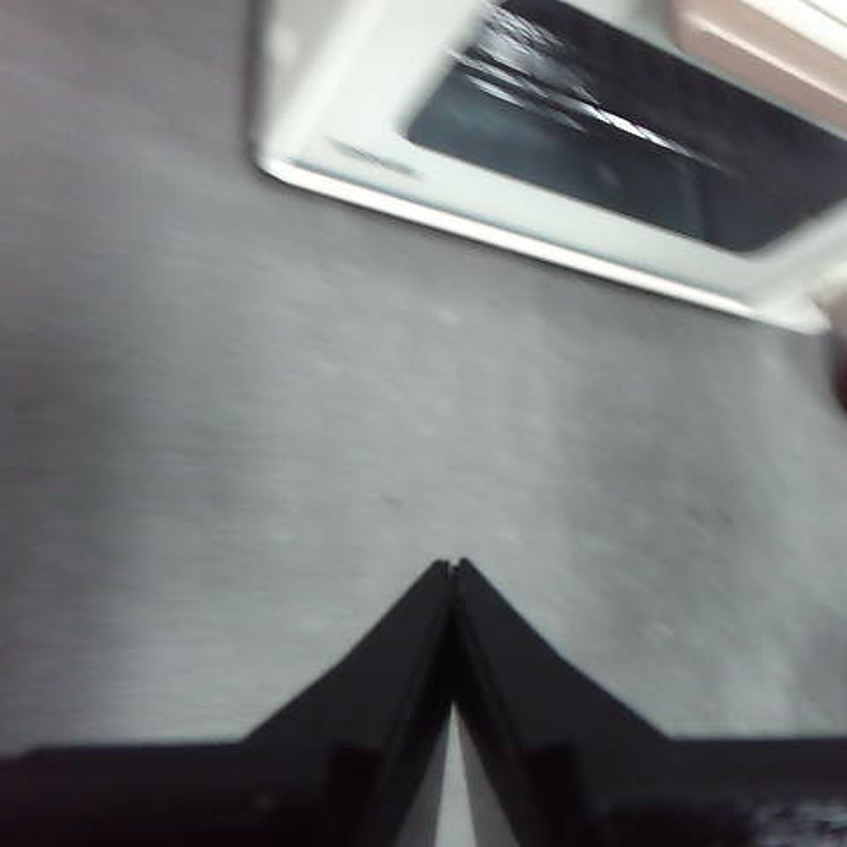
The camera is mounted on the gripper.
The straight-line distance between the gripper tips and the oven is 250 millimetres.
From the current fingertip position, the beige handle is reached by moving 120 millimetres right, 89 millimetres up and 185 millimetres forward.
